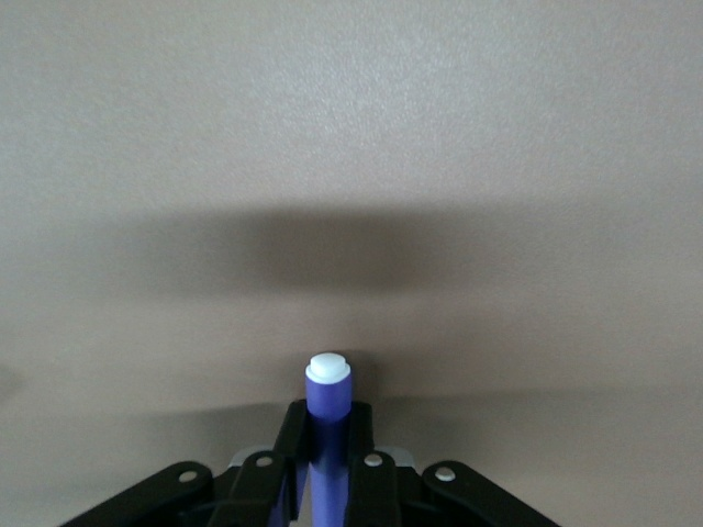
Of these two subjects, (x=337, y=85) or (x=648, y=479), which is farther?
(x=648, y=479)

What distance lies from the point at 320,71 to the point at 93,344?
12.3 centimetres

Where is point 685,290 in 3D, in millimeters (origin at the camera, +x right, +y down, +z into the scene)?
(111, 7, 141)

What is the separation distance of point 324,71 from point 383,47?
1.9cm

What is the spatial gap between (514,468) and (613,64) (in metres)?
0.141

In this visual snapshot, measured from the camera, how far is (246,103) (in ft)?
0.433

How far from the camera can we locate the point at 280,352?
0.493 feet

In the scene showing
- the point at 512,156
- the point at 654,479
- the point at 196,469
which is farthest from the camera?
the point at 654,479

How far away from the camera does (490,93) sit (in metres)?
0.129

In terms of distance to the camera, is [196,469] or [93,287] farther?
[93,287]

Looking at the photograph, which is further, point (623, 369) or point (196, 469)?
point (623, 369)

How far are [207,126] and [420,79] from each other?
6.8 centimetres

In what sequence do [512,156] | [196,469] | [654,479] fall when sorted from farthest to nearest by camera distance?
1. [654,479]
2. [512,156]
3. [196,469]

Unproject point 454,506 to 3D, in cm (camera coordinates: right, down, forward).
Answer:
(2.3, 5.6, 9.9)

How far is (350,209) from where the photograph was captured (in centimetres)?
13.8

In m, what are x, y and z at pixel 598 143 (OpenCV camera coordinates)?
(0.076, -0.039, 0.131)

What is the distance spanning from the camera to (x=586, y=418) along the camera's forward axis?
6.01 inches

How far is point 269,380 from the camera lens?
0.153m

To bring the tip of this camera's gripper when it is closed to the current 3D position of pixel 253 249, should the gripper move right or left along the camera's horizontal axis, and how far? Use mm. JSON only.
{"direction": "left", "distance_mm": 24}

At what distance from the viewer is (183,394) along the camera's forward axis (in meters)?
0.155

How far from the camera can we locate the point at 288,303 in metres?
0.146

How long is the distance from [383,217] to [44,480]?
166mm

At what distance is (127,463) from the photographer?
16.2 cm

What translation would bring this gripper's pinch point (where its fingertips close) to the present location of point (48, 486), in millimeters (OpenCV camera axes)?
(-110, 24, 2)

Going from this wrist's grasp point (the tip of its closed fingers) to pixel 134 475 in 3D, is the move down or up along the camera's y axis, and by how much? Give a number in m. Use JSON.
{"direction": "down", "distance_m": 0.018}

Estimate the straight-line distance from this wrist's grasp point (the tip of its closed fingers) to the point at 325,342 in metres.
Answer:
0.040

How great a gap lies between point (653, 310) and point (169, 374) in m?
0.170
